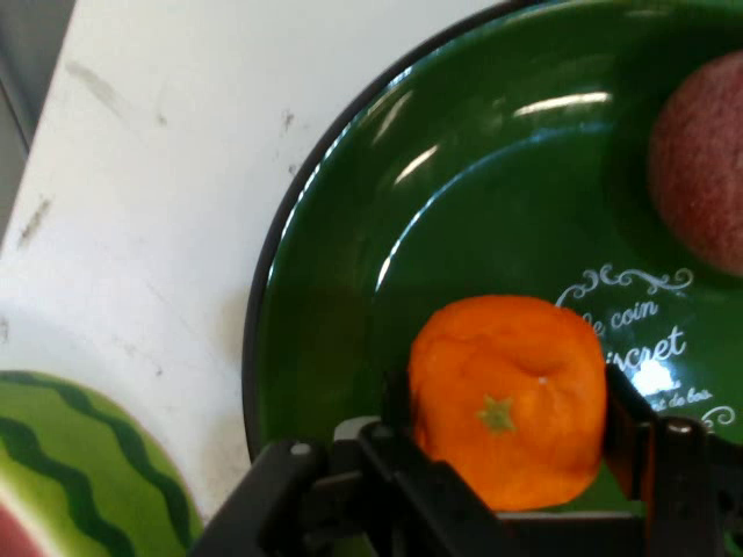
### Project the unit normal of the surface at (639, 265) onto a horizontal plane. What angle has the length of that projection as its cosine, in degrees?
88°

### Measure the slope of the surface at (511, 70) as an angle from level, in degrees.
50°

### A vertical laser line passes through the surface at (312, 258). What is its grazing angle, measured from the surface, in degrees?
38°

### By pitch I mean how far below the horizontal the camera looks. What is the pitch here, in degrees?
81°

